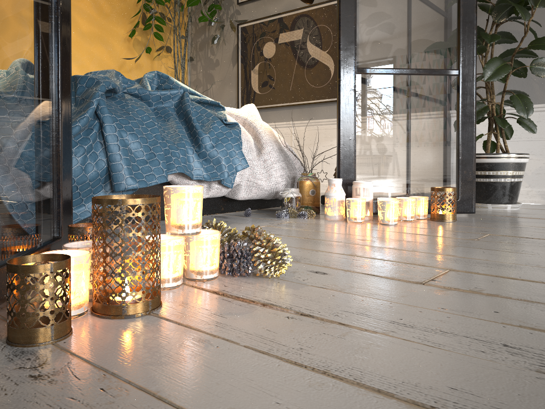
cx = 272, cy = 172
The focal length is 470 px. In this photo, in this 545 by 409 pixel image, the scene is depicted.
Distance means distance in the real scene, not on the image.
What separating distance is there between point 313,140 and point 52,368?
3.42 metres

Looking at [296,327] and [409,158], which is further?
[409,158]

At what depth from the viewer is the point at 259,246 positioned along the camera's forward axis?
0.99m

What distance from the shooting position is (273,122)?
415cm

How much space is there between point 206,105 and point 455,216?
128 cm

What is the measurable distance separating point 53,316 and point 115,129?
109 centimetres

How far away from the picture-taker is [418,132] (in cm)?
215

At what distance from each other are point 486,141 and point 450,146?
0.70 metres

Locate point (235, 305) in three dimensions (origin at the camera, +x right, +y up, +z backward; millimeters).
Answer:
(-64, -230, -813)

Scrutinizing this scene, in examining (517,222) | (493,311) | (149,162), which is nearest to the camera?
(493,311)

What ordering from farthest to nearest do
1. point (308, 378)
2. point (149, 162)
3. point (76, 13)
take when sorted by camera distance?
point (76, 13), point (149, 162), point (308, 378)

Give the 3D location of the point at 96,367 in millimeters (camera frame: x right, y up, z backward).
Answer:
(-210, -232, -560)

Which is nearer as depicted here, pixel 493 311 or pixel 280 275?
pixel 493 311

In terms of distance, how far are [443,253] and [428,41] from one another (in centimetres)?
123

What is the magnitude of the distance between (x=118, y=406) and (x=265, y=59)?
154 inches

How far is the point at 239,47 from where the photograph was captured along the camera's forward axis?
437cm

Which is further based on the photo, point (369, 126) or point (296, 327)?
point (369, 126)

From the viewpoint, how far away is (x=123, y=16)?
425 cm

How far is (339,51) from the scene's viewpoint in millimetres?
2101

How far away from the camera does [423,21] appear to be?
214 cm

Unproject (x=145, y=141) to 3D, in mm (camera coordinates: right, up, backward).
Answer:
(-478, 114, -1767)

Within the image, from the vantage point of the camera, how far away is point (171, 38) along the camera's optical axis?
467 centimetres

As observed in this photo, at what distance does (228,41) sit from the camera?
4499 millimetres
